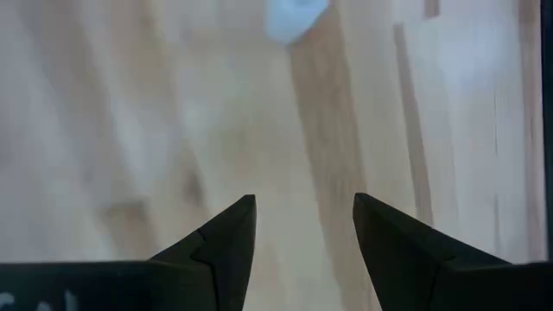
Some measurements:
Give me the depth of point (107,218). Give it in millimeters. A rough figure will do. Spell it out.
Two hundred twenty-two millimetres.
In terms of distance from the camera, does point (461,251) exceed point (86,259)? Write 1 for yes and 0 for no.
0
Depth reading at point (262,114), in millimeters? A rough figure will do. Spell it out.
Two hundred thirty-one millimetres.
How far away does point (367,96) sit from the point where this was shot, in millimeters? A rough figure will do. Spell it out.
Two hundred forty-four millimetres.
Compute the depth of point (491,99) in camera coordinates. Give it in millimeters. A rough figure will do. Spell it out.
Two hundred sixty-five millimetres.
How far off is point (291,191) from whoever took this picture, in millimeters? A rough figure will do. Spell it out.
Two hundred forty-five millimetres.
